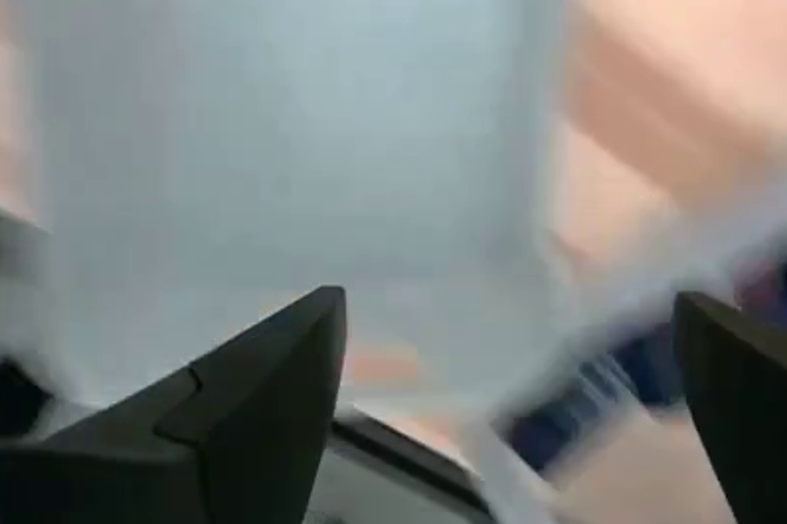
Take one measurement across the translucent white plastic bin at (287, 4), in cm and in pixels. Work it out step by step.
Actual size ≈ 18.6 cm
Opposite edges: (32, 127), (550, 127)
Size in pixels = 550 - 32 = 518 px
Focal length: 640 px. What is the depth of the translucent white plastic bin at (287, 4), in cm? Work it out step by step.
Distance = focal length × actual size / size in pixels = 640 × 18.6 / 518 = 23.0 cm
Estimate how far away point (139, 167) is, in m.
0.231
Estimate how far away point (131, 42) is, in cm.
22.1
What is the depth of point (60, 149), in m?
0.228
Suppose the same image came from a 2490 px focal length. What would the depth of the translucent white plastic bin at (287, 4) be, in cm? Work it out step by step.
Distance = focal length × actual size / size in pixels = 2490 × 18.6 / 518 = 89.4 cm
